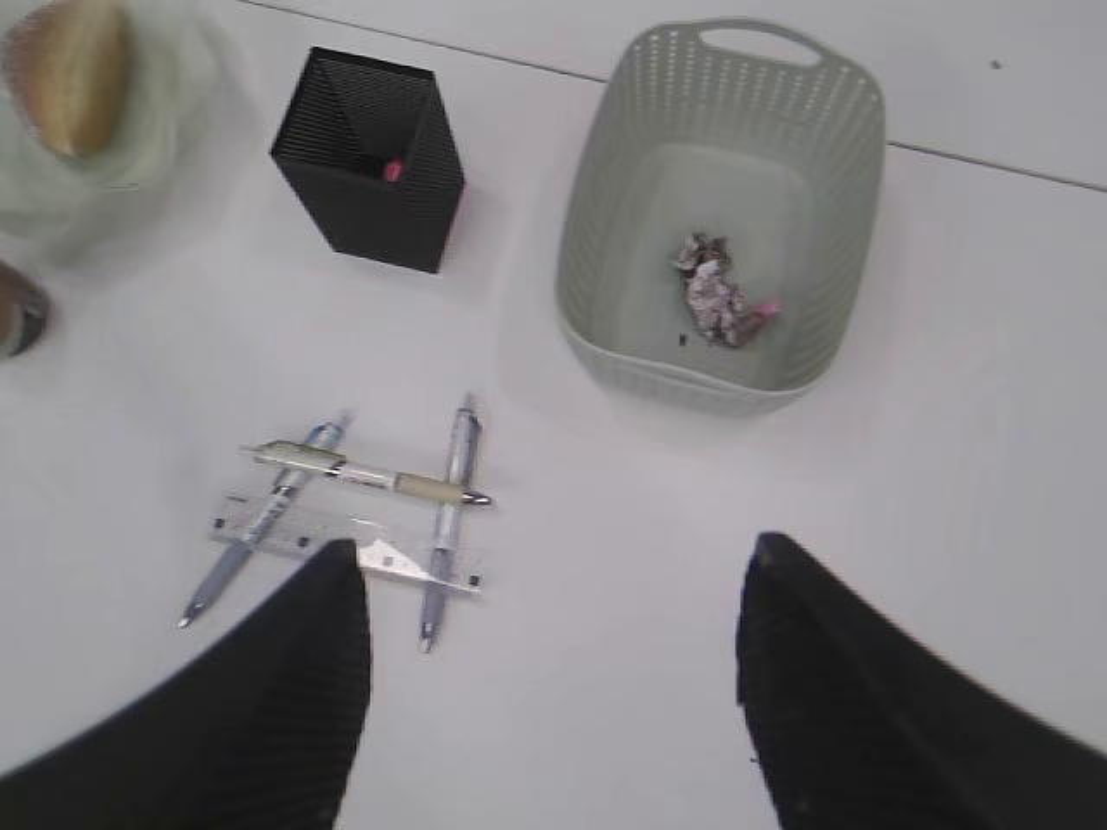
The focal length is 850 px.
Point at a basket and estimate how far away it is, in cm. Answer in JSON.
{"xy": [727, 208], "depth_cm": 54.9}
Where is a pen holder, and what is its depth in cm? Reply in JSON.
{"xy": [374, 156], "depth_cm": 55.2}
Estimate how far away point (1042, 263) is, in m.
0.53
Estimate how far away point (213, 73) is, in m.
0.55
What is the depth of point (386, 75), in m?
0.47
